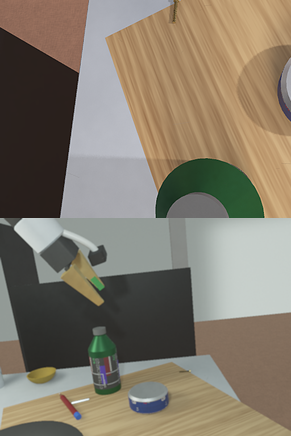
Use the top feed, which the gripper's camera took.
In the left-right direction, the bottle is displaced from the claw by 4 centimetres to the right.
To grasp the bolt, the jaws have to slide right.
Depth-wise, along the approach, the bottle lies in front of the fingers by 8 centimetres.
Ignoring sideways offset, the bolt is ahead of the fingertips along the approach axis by 29 centimetres.
